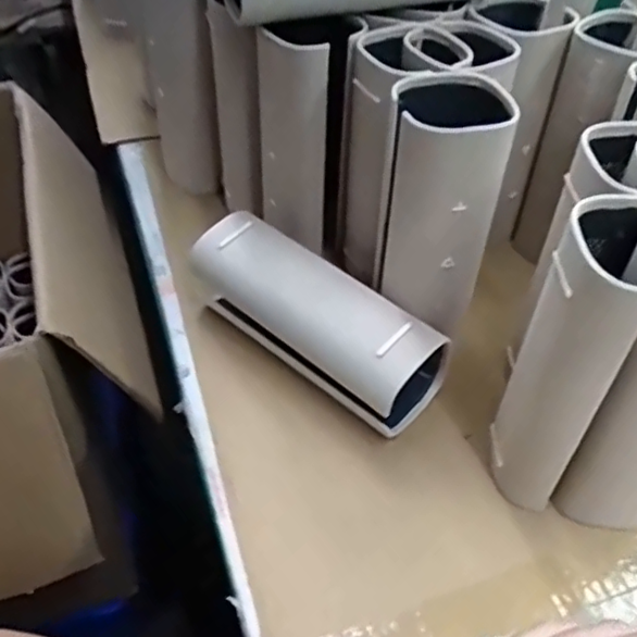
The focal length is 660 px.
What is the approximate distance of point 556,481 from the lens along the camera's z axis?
364mm

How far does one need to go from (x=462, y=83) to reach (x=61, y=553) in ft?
1.45

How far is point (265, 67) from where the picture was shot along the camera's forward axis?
1.462ft

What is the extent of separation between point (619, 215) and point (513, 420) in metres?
0.13

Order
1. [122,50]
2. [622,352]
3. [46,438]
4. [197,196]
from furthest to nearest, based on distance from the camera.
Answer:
[122,50]
[197,196]
[46,438]
[622,352]

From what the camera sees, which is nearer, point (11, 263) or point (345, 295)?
point (345, 295)

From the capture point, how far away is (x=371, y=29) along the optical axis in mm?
430

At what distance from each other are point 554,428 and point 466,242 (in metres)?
0.13

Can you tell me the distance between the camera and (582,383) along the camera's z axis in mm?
310

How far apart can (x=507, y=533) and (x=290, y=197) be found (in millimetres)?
290

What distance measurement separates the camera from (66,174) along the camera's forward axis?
0.60 metres

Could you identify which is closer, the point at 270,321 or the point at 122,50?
the point at 270,321

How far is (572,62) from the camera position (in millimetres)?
449

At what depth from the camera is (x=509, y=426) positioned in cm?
38.6

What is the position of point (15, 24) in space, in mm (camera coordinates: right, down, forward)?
(-615, -597, 1332)

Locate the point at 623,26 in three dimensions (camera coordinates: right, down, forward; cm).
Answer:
(21.8, -20.9, 46.9)

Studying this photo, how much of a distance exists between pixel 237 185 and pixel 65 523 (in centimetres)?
30.6

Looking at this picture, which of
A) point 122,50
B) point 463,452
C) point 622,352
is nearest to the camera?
point 622,352

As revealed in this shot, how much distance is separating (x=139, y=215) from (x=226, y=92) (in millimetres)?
136

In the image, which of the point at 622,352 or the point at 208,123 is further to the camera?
the point at 208,123

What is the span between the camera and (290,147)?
1.578 ft

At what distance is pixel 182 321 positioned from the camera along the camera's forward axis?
49.8 centimetres

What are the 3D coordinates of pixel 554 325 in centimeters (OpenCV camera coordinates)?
(11.0, 0.3, 30.5)
